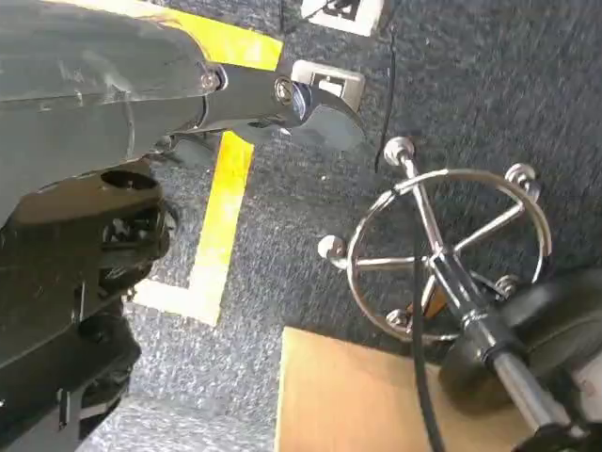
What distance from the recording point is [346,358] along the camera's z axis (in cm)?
57.1

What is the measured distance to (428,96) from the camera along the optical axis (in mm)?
522

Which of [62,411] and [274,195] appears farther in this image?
[274,195]

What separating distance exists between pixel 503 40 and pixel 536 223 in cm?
23.1

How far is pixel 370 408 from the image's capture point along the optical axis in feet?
1.629

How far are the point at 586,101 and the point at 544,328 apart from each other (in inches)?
11.28

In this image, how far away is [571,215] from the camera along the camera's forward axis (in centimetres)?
58.8

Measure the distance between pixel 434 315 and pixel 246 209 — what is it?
298 millimetres

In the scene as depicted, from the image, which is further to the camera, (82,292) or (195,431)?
(195,431)

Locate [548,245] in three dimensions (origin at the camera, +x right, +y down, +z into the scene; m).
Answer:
(0.324, 0.026, 0.568)

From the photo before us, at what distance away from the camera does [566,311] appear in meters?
0.476

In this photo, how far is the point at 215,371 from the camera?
61.8 cm

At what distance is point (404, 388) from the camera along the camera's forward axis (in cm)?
54.7

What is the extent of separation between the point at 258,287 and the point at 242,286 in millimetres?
23

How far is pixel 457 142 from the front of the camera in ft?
1.783

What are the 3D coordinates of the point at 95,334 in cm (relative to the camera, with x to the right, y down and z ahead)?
(-17.3, 9.2, 32.8)

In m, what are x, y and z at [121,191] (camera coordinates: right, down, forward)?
(-0.124, -0.024, 0.273)

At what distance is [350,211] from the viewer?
1.843 feet

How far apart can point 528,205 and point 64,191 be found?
0.515 meters

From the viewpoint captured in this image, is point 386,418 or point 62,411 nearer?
point 62,411

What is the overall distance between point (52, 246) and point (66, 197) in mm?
37
